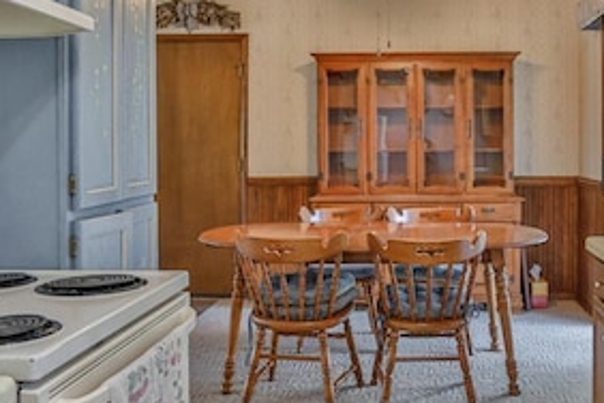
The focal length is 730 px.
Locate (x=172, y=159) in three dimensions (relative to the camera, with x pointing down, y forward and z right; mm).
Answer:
(-315, 5438, -909)

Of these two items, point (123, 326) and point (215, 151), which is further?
point (215, 151)

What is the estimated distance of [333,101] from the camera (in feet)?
16.3

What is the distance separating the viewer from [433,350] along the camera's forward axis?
3970mm

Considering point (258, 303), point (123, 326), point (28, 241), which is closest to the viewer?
point (123, 326)

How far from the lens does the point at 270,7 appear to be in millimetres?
5244

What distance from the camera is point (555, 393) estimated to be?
10.6 feet

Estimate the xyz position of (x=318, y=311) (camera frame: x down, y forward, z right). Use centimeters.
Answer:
(46, 312, 8)

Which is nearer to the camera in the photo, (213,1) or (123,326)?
(123,326)

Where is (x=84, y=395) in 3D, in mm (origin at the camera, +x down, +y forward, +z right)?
(318, 1305, -352)

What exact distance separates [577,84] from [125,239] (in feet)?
12.3

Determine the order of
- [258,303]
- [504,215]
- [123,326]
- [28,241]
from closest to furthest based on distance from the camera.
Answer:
[123,326]
[28,241]
[258,303]
[504,215]

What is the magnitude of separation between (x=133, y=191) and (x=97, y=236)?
273 mm

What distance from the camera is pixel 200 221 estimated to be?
5453mm

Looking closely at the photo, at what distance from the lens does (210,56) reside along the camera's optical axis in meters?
5.33

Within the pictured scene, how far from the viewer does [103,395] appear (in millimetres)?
1336

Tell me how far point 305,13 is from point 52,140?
3451 mm

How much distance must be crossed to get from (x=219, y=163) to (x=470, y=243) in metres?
2.78

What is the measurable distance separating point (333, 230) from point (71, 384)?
2243mm

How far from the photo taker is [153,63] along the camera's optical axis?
8.47ft

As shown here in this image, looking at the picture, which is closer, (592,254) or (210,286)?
(592,254)

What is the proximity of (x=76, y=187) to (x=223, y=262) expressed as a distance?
133 inches

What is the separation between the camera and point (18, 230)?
2079 millimetres
